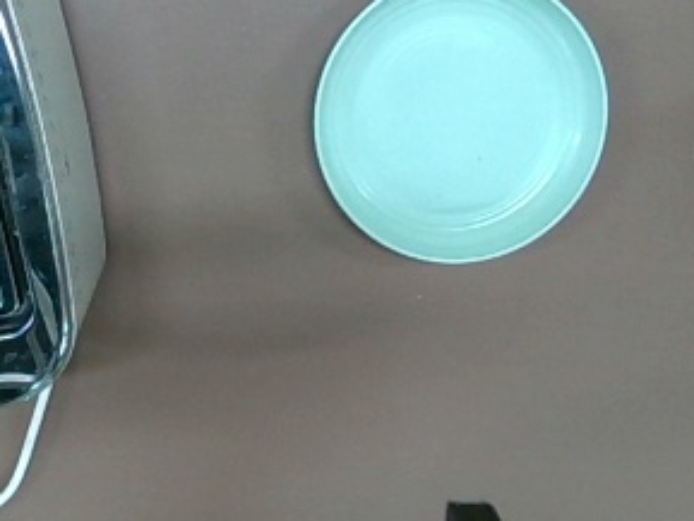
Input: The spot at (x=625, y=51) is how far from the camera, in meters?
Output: 0.655 m
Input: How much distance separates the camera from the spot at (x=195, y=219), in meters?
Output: 0.643 m
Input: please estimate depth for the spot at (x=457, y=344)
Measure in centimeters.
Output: 69.9 cm
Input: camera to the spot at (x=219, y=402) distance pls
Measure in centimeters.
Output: 68.4 cm
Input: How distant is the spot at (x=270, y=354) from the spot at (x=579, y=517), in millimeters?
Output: 273 mm
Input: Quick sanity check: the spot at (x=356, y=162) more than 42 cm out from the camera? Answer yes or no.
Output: Yes
